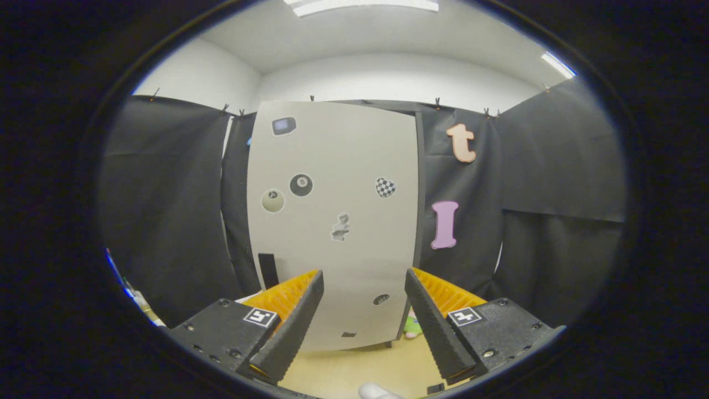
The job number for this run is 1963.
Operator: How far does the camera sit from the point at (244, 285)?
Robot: 36.2 inches
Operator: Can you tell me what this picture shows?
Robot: A fisheye view shows an open two-jawed gripper in front of a large pale panel with stickers on it, in a room hung with black sheets and decorated with a few big letters.
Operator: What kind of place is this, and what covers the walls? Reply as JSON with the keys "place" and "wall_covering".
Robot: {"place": "indoor room", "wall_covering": "black sheets or curtains"}
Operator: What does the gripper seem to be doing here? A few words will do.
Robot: Facing a large pale panel, jaws open
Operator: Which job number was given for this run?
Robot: The job number for this run is 1963.
